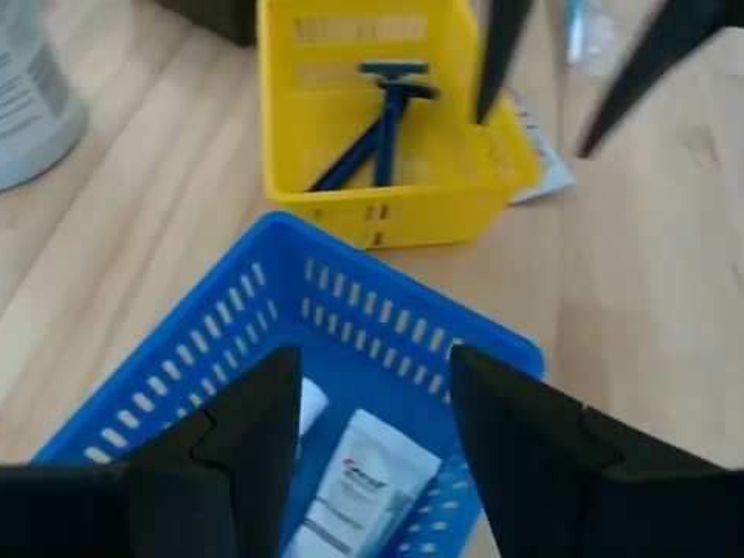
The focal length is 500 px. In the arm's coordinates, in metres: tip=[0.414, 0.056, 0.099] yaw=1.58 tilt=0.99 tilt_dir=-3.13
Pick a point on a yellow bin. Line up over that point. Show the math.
Yellow bin: pixel (464, 163)
Spot straight below the gripper: (360, 483)
Gap right in the picture: about 0.061 m
Gap up in the picture: about 0.164 m
Picture right, in the arm's axes = (cos(yaw), sin(yaw)) = (cos(1.58), sin(1.58)) = (-0.009, 1.000)
Picture up, in the arm's axes = (-sin(yaw), cos(yaw)) = (-1.000, -0.009)
Move = gap right * picture right + gap up * picture up = 0.061 * (-0.009, 1.000) + 0.164 * (-1.000, -0.009) = (-0.165, 0.060) m
Target = tip + move = (0.414, 0.056) + (-0.165, 0.060) = (0.249, 0.116) m
Distance to move = sqrt((-0.165)^2 + 0.060^2) = 0.176 m
Lined up before moving (within 0.02 m)? 0.176 >= 0.02, so no
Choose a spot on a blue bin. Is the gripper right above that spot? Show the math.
Blue bin: pixel (295, 289)
Spot straight below the gripper: (360, 483)
Gap right in the picture: about -0.026 m
Gap up in the picture: about 0.076 m
Picture right, in the arm's axes = (cos(yaw), sin(yaw)) = (cos(1.58), sin(1.58)) = (-0.009, 1.000)
Picture up, in the arm's axes = (-sin(yaw), cos(yaw)) = (-1.000, -0.009)
Move = gap right * picture right + gap up * picture up = -0.026 * (-0.009, 1.000) + 0.076 * (-1.000, -0.009) = (-0.076, -0.027) m
Target = tip + move = (0.414, 0.056) + (-0.076, -0.027) = (0.338, 0.029) m
Distance to move = sqrt((-0.076)^2 + (-0.027)^2) = 0.081 m
Lined up (within 0.02 m)? 0.081 >= 0.02, so no
